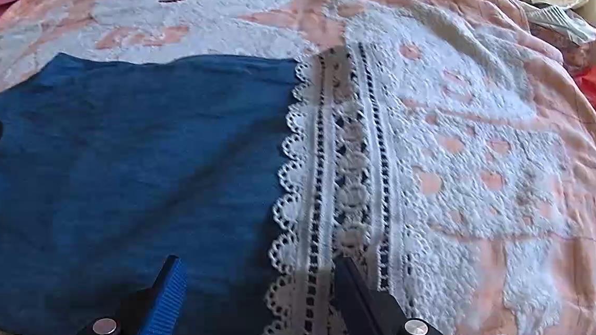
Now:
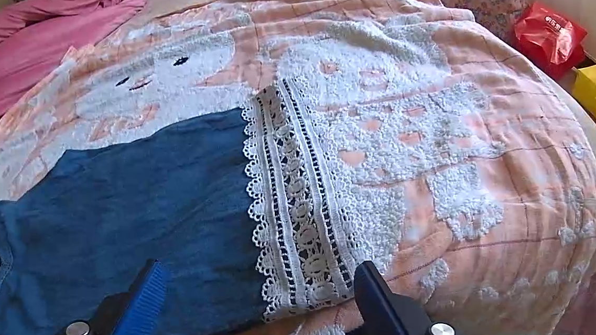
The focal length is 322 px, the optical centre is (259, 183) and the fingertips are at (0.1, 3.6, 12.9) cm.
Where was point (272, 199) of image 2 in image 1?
[312, 203]
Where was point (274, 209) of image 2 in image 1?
[312, 221]
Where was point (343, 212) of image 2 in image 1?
[409, 259]
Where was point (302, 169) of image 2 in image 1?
[366, 174]
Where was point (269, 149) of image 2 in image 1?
[323, 126]
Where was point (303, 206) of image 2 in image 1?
[355, 232]
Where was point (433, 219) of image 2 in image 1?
[499, 304]
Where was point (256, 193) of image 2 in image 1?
[291, 184]
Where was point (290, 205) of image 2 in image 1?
[337, 222]
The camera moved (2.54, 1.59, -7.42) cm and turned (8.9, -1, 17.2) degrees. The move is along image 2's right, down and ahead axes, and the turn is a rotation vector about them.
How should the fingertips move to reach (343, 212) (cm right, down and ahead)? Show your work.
Match in image 1: (409, 259)
Lens distortion: too large to triangulate
Depth by eye ≈ 17.8 cm
Right of the camera ≈ 4.8 cm
Down from the camera ≈ 1.6 cm
Offset = (right, down, depth) − fingertips = (4.8, 1.6, 17.8) − (0.1, 3.6, 12.9) = (4.7, -2.0, 4.9) cm
Between the fingers? no
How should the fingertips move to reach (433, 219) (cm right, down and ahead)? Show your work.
Match in image 1: (499, 304)
Lens distortion: too large to triangulate
Depth by eye ≈ 18.2 cm
Right of the camera ≈ 11.0 cm
Down from the camera ≈ 2.3 cm
Offset = (right, down, depth) − fingertips = (11.0, 2.3, 18.2) − (0.1, 3.6, 12.9) = (10.9, -1.3, 5.3) cm
Between the fingers? no
